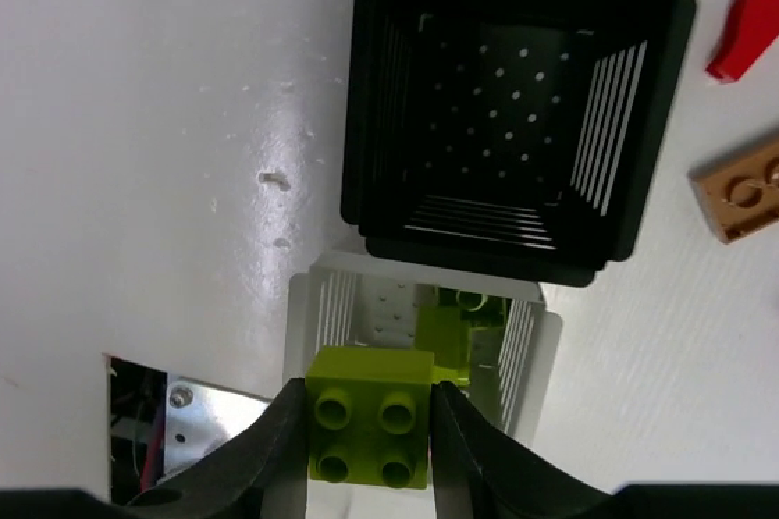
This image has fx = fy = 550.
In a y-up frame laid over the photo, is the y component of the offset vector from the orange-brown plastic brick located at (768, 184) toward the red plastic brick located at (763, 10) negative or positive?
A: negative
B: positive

B

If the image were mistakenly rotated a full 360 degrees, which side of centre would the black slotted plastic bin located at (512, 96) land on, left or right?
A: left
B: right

B

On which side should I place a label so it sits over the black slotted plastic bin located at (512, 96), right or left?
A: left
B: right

B

